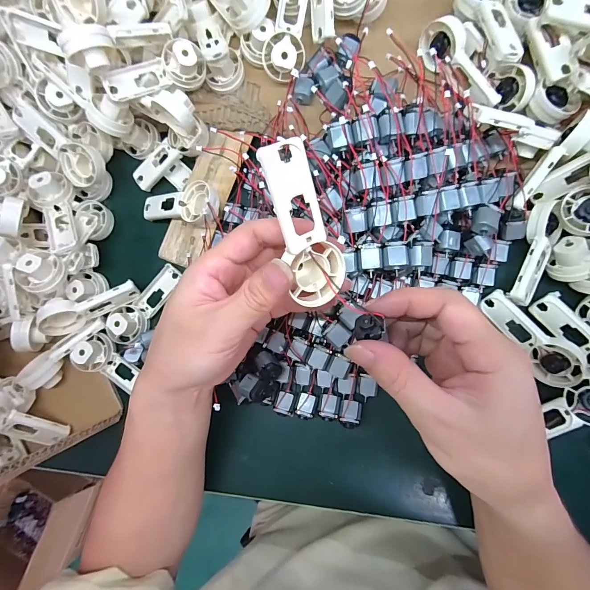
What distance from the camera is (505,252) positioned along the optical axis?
0.302m

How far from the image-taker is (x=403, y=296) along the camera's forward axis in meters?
0.184

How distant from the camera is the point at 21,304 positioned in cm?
33.0

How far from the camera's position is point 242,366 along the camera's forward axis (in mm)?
298

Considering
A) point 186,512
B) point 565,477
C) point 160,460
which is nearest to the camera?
point 160,460

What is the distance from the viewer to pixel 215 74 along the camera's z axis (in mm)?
334

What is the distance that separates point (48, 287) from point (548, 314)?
44.9 cm

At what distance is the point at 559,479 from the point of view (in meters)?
0.319

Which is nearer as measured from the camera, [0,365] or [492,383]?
[492,383]

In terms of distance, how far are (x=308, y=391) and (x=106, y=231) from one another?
0.870 feet

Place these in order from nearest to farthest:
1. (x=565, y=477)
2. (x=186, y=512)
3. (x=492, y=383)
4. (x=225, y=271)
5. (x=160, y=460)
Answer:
(x=492, y=383), (x=225, y=271), (x=160, y=460), (x=186, y=512), (x=565, y=477)

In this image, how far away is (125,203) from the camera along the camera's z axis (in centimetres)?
37.2

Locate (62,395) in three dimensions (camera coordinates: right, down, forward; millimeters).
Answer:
(-246, 107, 356)

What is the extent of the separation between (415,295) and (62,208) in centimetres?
35.3

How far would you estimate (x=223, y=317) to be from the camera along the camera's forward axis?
0.624 feet

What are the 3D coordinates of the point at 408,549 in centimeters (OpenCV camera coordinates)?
(11.6, 26.0, 34.4)

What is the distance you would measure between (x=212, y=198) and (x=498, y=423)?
27.3 centimetres

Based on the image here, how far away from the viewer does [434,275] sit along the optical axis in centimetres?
30.8

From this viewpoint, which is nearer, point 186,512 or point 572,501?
point 186,512

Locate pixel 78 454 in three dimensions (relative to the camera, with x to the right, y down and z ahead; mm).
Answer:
(-225, 166, 350)

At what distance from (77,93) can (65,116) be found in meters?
0.036

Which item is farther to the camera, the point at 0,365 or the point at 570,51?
the point at 0,365

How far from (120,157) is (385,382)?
360mm
